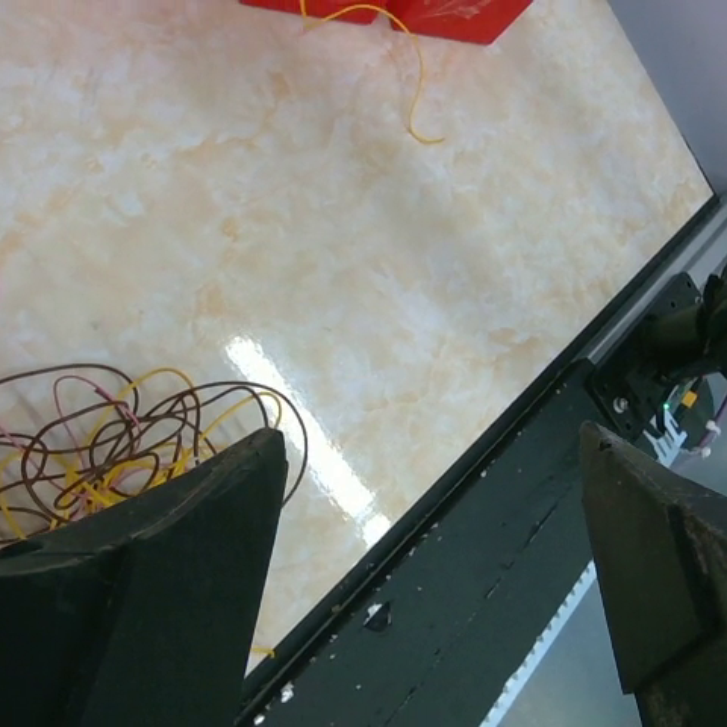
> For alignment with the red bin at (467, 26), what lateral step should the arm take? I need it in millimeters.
right: 28
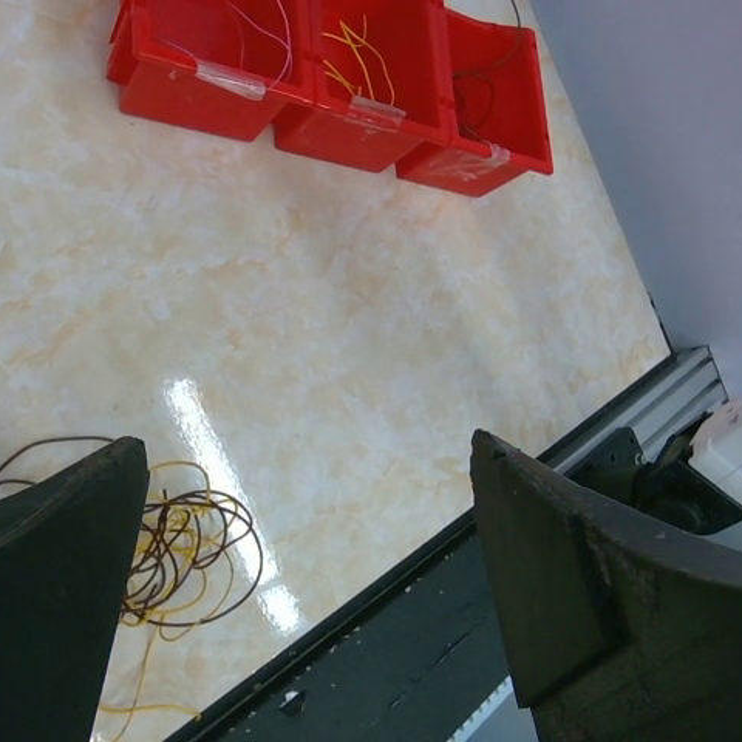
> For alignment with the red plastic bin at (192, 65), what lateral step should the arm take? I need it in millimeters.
left: 69
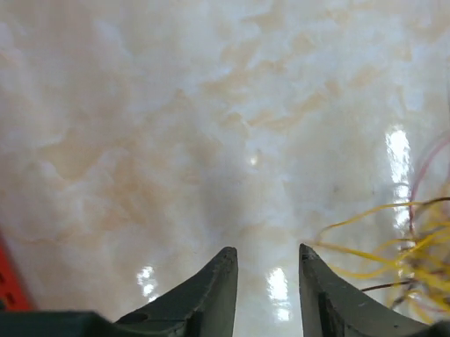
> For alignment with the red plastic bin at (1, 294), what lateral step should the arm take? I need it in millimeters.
left: 163
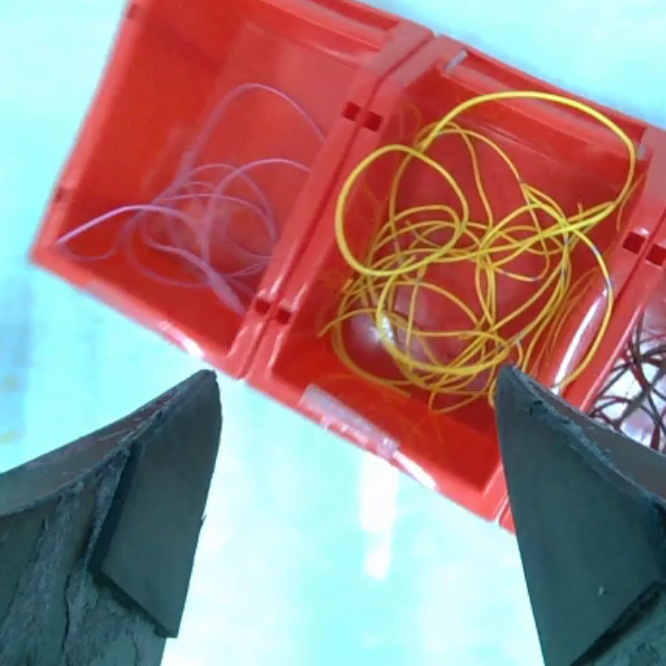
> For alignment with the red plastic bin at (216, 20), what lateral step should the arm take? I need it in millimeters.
left: 77
